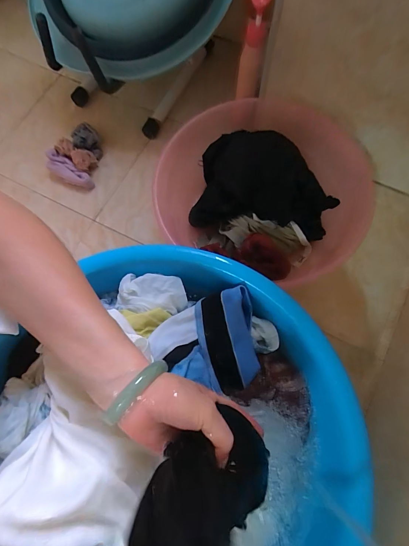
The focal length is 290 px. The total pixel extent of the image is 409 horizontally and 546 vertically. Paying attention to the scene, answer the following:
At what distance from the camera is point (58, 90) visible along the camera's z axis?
0.713m

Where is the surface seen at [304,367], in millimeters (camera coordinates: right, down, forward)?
(137, 131, 388)

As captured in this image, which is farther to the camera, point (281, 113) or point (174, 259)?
point (281, 113)

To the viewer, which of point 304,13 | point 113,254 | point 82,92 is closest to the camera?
point 113,254

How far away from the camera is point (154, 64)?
529mm

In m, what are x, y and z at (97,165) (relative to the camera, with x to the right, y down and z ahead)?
(-0.238, -0.237, 0.658)

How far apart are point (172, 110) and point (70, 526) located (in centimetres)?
77.1

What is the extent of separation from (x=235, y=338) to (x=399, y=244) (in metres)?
0.426

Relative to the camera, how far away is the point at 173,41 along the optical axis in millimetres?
513

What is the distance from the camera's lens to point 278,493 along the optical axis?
13.53 inches

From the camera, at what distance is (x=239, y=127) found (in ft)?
1.822

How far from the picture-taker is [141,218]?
608mm

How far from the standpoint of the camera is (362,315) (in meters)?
0.521

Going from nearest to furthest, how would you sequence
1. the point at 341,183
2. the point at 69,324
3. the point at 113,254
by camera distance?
1. the point at 69,324
2. the point at 113,254
3. the point at 341,183

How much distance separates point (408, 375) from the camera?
428 millimetres

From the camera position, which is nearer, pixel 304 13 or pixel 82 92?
pixel 304 13

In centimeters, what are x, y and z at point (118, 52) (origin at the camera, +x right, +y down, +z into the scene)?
(-14.8, -37.5, 51.7)

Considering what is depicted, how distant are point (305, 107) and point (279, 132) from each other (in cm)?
5.8

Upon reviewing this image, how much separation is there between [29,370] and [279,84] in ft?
1.967

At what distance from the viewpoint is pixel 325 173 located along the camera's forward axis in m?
0.609

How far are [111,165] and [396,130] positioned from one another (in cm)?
57.3

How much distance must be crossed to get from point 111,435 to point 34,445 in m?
0.086

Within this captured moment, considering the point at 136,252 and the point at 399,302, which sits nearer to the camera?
the point at 136,252
